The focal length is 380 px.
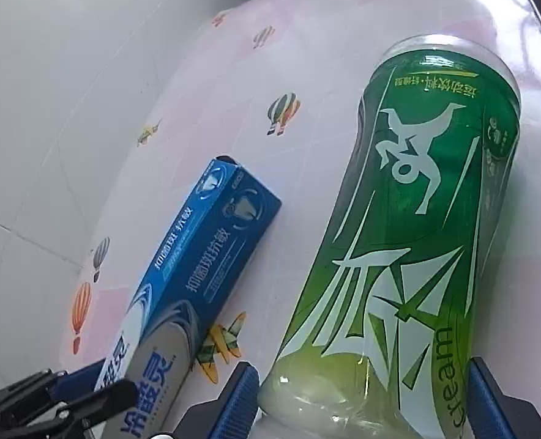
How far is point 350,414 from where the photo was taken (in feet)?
0.286

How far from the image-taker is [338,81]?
0.304m

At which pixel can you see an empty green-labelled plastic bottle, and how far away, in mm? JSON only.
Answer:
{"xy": [402, 290], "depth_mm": 101}

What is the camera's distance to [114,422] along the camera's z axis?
19.2 cm

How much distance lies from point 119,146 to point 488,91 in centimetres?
62.2

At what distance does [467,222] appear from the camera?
0.107 meters

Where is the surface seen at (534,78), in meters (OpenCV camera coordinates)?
(0.153, -0.095, 0.179)

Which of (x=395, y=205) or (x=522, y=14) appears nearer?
(x=395, y=205)

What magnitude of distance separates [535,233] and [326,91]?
215mm

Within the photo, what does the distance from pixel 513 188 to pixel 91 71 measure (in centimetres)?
66.8

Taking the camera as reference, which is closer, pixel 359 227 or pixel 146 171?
pixel 359 227

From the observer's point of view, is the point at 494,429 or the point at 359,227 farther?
the point at 359,227

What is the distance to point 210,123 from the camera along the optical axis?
42.9cm

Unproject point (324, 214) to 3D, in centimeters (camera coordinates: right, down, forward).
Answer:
(3.4, -0.3, 23.7)

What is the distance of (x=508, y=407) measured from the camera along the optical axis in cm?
7.0

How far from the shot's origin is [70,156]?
0.559 m

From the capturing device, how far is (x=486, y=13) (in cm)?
23.5

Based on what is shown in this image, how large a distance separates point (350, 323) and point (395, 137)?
6.6 cm
